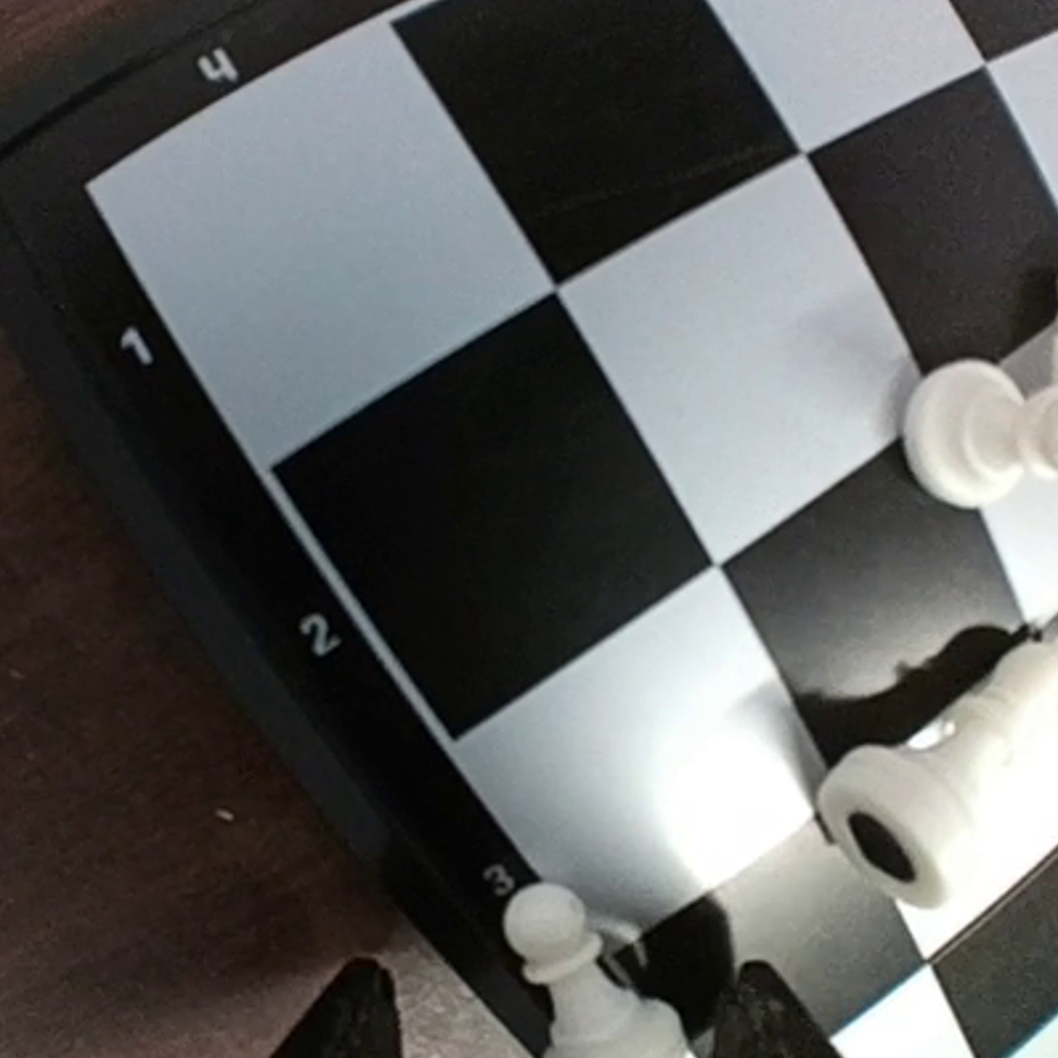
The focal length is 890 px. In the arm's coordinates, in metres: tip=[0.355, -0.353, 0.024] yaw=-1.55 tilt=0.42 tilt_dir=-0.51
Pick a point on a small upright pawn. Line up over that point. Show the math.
Small upright pawn: pixel (592, 1027)
Where the gripper would land: (558, 1005)
Offset right in the picture ≈ 0.001 m
Offset up in the picture ≈ 0.005 m (as if seen from straight overhead; perspective puts the point's pixel below the landing spot)
Picture right, in the arm's axes = (cos(yaw), sin(yaw)) = (cos(-1.55), sin(-1.55)) = (0.021, -1.000)
Picture up, in the arm's axes = (-sin(yaw), cos(yaw)) = (1.000, 0.021)
Move = offset right × picture right + offset up × picture up = 0.001 × (0.021, -1.000) + 0.005 × (1.000, 0.021) = (0.005, -0.001) m
New position = tip + move = (0.355, -0.353) + (0.005, -0.001) = (0.360, -0.354) m
Length of the move = √(0.005² + (-0.001)²) = 0.005 m
Lined up before moving (within 0.02 m)? 0.005 < 0.02, so yes
